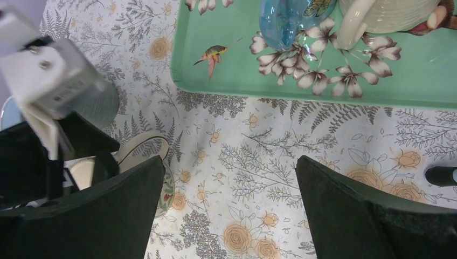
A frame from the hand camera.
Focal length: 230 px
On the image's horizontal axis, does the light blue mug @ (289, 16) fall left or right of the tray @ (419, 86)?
left
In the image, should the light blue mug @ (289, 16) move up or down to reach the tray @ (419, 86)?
down
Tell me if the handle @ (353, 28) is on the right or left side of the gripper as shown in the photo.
right
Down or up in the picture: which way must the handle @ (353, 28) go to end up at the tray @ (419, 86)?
down
